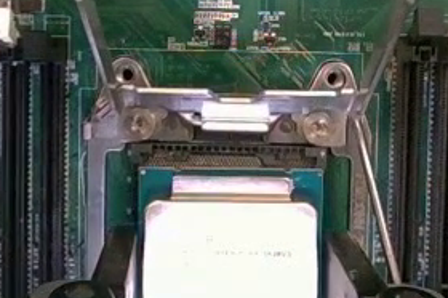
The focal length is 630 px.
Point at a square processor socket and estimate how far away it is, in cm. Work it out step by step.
Location: (229, 266)
Endpoints: (143, 284), (317, 288)
Apparent span = sqrt((317 - 143)^2 + (288 - 284)^2) = 174 px
Real span: about 3.8 cm
Distance = focal length * real span / apparent span = 630 * 3.8 / 174 = 13.8 cm
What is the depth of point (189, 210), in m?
0.14
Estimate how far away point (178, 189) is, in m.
0.15
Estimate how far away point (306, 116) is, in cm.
16.3
